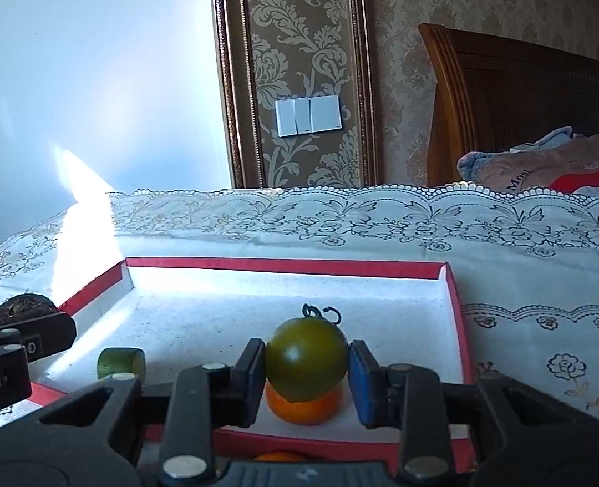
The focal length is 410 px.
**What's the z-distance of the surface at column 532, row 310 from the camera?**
29.9 cm

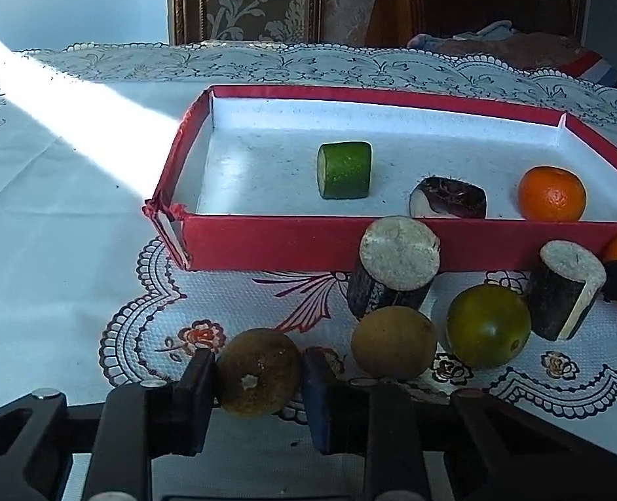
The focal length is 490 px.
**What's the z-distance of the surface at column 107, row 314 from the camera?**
18.9 cm

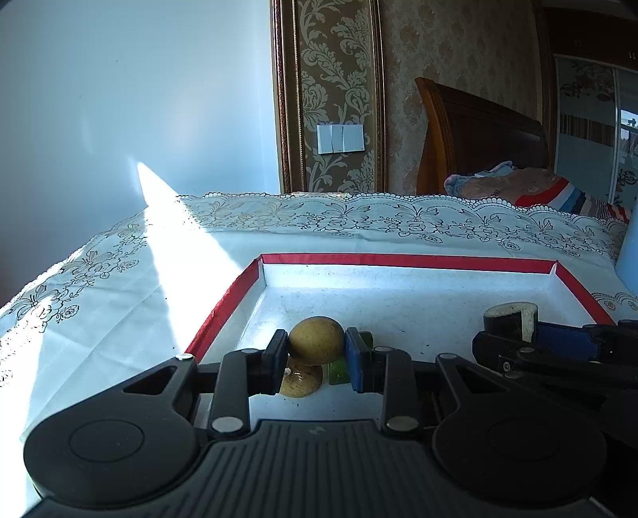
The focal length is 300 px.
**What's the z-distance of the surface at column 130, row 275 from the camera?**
32.3 cm

